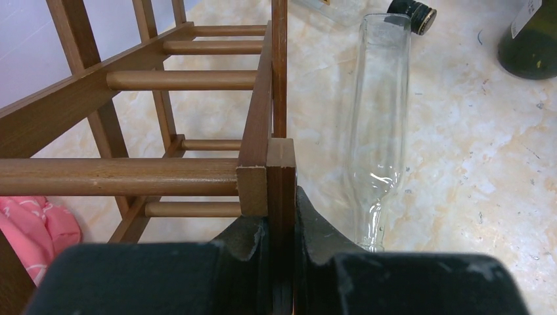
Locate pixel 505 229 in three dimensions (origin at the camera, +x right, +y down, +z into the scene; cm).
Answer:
(20.9, 6.8, 26.4)

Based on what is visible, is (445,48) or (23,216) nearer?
(23,216)

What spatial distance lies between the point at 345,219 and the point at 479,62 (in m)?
0.24

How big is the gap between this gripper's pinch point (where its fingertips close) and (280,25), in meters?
0.10

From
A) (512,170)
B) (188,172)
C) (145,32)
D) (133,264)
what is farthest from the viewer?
(512,170)

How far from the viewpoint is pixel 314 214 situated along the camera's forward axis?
0.340 feet

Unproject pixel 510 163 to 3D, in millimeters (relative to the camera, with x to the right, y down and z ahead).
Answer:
(229, 6, 282)

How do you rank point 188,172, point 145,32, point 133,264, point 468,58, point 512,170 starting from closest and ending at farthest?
point 133,264
point 188,172
point 145,32
point 512,170
point 468,58

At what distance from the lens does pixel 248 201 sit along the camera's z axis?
88 mm

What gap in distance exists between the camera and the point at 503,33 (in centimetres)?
32.7

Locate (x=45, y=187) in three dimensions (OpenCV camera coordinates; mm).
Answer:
(-75, 9, 89)

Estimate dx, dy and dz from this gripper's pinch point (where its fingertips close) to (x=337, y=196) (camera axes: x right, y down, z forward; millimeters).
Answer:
(58, 22, 154)

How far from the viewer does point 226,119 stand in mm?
360

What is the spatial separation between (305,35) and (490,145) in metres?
0.26

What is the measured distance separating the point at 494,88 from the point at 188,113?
364mm

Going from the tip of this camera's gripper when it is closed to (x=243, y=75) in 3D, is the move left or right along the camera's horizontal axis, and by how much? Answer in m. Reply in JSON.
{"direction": "left", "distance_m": 0.025}

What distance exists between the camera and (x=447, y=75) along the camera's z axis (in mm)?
324

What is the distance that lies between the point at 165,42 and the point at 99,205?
0.24 metres

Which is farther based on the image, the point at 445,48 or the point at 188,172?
the point at 445,48

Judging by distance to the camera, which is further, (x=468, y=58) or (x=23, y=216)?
(x=468, y=58)

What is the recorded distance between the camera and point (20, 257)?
0.25 m

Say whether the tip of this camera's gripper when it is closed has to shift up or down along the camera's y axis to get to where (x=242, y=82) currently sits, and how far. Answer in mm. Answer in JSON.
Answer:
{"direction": "up", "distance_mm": 66}

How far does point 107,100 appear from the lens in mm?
175

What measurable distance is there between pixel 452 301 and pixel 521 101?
36.6 centimetres

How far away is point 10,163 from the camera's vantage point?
9.1 centimetres

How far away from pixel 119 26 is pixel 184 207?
0.34 meters

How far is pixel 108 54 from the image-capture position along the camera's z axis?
1.391 ft
